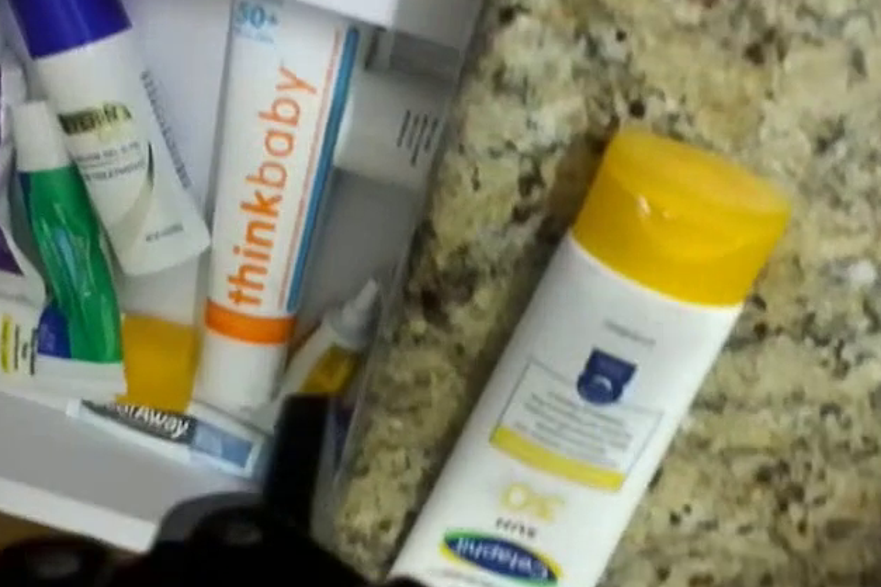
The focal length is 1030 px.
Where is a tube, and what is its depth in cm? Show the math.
Pixel: (291, 58)
Edge pixels: (216, 196), (319, 208)
Apparent span = sqrt((319 - 216)**2 + (208 - 196)**2) = 104 px
Physical span ~ 3.9 cm
Distance = focal length * physical span / apparent span = 1030 * 3.9 / 104 = 38.6 cm
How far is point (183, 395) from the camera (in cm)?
42.9
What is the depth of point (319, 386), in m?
0.421
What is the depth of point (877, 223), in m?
0.254
